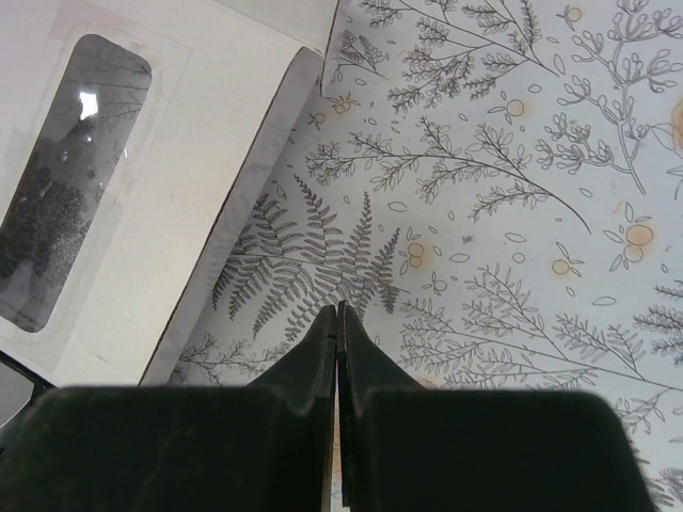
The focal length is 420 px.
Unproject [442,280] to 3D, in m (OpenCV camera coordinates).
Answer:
(0.057, 0.011, 0.238)

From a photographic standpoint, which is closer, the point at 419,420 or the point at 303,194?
the point at 419,420

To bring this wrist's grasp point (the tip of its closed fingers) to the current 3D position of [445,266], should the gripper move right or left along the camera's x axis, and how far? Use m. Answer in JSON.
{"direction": "right", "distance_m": 0.060}

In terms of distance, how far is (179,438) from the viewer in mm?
31

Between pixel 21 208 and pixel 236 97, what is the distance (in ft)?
0.417

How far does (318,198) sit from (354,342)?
0.502ft

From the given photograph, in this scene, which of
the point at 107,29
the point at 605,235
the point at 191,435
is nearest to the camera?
the point at 191,435

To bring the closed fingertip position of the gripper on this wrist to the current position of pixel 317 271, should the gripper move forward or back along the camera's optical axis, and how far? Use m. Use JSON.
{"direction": "forward", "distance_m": 0.100}

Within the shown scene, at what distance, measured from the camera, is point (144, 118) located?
0.196m

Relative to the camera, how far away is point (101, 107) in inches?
7.86

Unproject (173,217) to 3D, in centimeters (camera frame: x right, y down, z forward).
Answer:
(-7.9, -2.1, 19.6)

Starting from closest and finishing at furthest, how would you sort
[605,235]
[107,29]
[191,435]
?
[191,435] < [107,29] < [605,235]

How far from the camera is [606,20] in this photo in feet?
0.705

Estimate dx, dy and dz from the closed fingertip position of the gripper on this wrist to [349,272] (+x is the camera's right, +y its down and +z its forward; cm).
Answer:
(0.6, -1.2, 9.7)

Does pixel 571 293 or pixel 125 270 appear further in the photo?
pixel 571 293

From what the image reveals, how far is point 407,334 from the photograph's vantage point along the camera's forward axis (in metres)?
0.243

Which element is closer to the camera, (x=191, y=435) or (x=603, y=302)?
(x=191, y=435)

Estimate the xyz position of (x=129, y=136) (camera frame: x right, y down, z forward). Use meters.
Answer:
(-0.101, -0.059, 0.198)

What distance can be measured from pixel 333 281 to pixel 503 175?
0.112m

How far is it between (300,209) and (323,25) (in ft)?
0.321

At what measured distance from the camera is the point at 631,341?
223mm

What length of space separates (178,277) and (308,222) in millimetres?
82

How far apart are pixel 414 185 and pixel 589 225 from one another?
0.096 meters

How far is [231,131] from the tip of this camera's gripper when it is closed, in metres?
0.099

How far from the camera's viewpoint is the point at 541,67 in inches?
8.72

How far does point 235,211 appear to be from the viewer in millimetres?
201

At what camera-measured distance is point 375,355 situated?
97 millimetres
